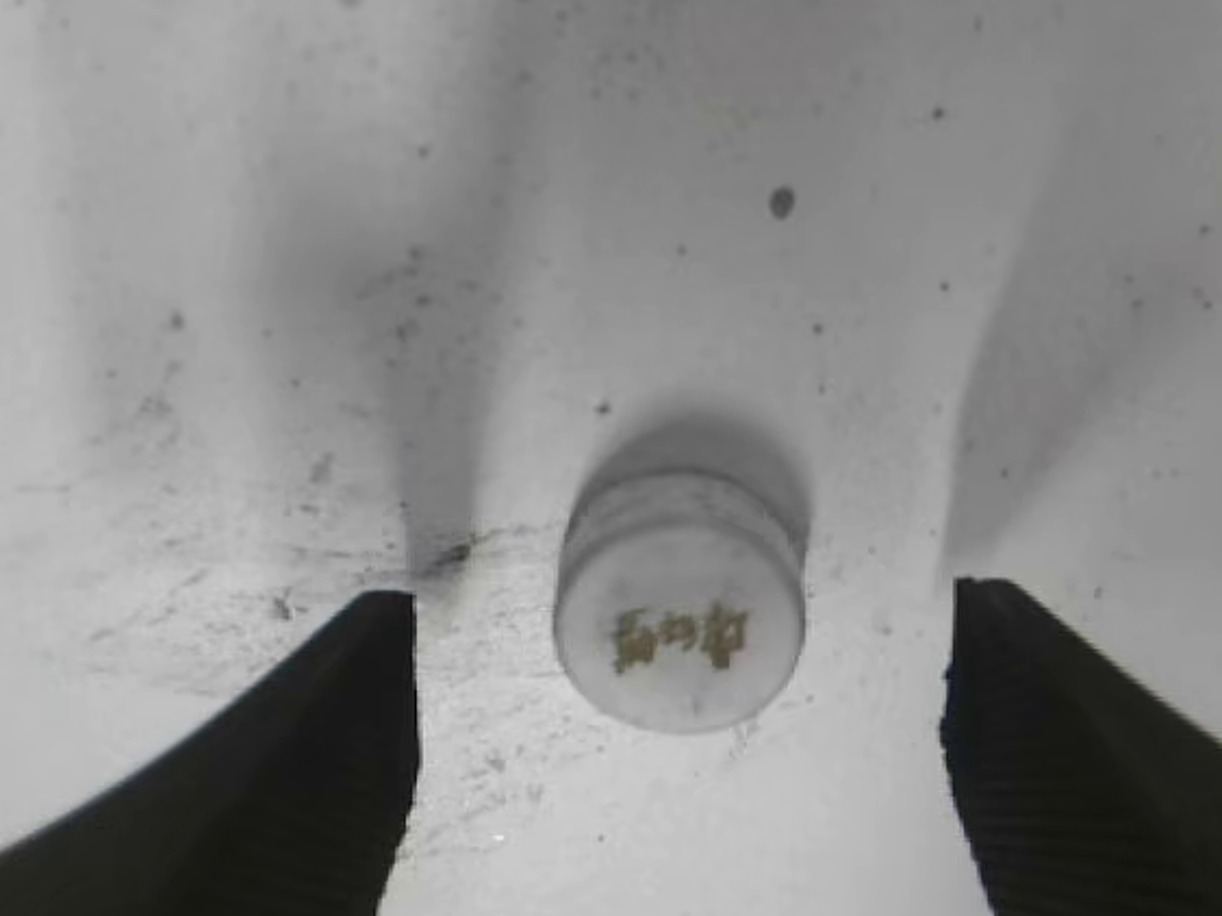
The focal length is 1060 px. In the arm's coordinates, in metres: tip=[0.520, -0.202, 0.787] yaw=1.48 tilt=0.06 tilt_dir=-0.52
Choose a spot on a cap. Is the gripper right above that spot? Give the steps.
Cap: pixel (678, 600)
Spot straight below the gripper: (690, 654)
Gap right in the picture ~ -0.002 m
Gap up in the picture ~ 0.007 m
Picture right, in the arm's axes = (cos(yaw), sin(yaw)) = (cos(1.48), sin(1.48)) = (0.091, 0.996)
Picture up, in the arm's axes = (-sin(yaw), cos(yaw)) = (-0.996, 0.091)
Move = gap right * picture right + gap up * picture up = -0.002 * (0.091, 0.996) + 0.007 * (-0.996, 0.091) = (-0.007, -0.001) m
New position = tip + move = (0.520, -0.202) + (-0.007, -0.001) = (0.513, -0.203) m
Length of the move = sqrt((-0.007)**2 + (-0.001)**2) = 0.007 m
Lined up (within 0.02 m)? 0.007 < 0.02, so yes
